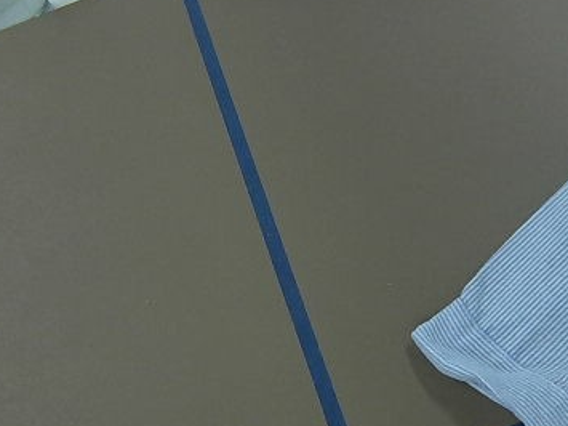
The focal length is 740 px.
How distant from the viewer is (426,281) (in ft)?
1.427

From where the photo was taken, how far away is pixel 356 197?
0.466 m

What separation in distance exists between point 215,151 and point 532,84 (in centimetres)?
21.0

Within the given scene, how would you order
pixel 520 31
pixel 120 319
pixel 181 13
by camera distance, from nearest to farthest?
pixel 120 319, pixel 520 31, pixel 181 13

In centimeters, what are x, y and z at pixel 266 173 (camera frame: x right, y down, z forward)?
(-1.1, -2.5, 48.5)

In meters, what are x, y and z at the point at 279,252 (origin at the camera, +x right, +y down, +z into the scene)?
(-0.003, 0.024, 0.460)

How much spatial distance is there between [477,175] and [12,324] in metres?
0.304

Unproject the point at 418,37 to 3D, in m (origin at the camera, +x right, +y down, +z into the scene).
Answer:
(0.091, -0.118, 0.506)

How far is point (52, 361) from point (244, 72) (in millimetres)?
226

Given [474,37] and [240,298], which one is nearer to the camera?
[240,298]

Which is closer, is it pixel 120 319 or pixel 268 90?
pixel 120 319

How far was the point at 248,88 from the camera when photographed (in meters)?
0.514

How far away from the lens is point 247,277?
457mm

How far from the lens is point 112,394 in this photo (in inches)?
17.40

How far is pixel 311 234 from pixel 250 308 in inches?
2.32

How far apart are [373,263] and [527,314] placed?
0.095 m

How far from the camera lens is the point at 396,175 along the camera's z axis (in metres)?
0.467

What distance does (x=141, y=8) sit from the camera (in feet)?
1.832

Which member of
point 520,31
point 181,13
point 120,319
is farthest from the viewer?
point 181,13

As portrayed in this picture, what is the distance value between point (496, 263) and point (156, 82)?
26.4cm

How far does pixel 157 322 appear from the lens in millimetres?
456

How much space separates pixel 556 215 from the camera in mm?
435

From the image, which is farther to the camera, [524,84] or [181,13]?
[181,13]
